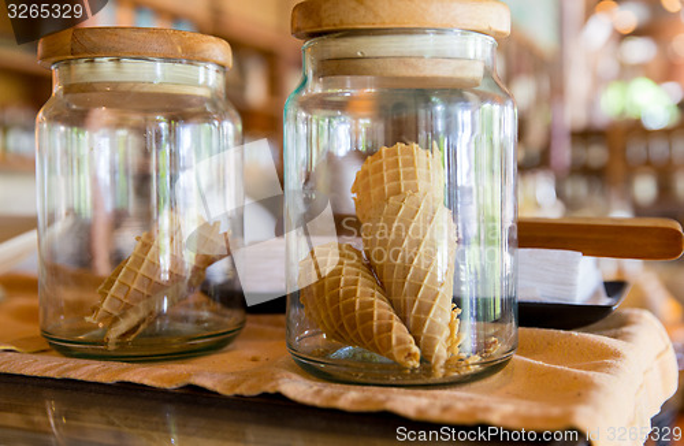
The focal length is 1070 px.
How far off is the wooden jar lid at (133, 45) from the glass jar at (138, 194)? -> 9.4 centimeters or so.
Which sits in front relative to the camera, the waffle cone at (417, 268) or the glass jar at (138, 194)? -> The waffle cone is in front.
Tell me how far into the scene the wooden jar lid at (133, 45) sits, measured from the camera. -> Roughly 58.6 centimeters.
How far does the waffle cone at (417, 268) sit from pixel (448, 155)? -> Approximately 6.9 centimeters.
Tell me how far it is between pixel (51, 298) and pixel (66, 242). -> roughly 3.4 centimeters
